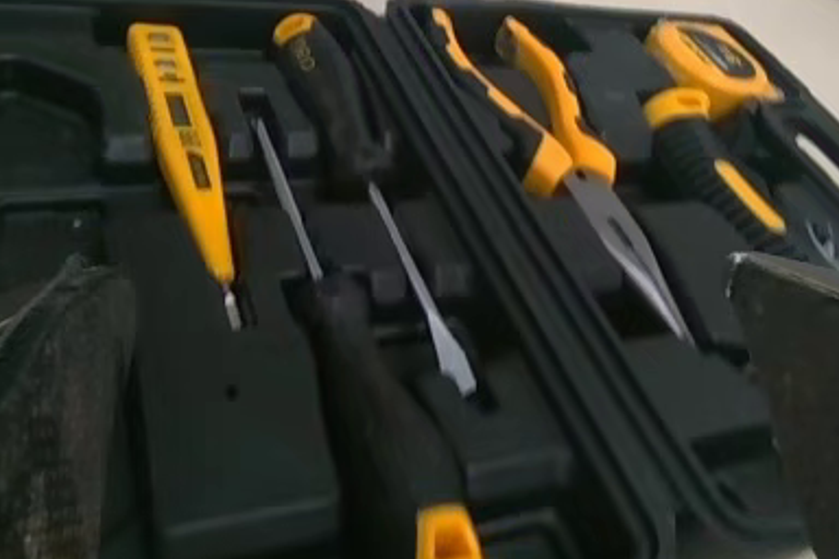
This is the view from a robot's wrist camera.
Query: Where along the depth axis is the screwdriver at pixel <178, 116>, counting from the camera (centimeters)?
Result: 25.0
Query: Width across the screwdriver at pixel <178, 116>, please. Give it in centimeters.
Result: 1.5
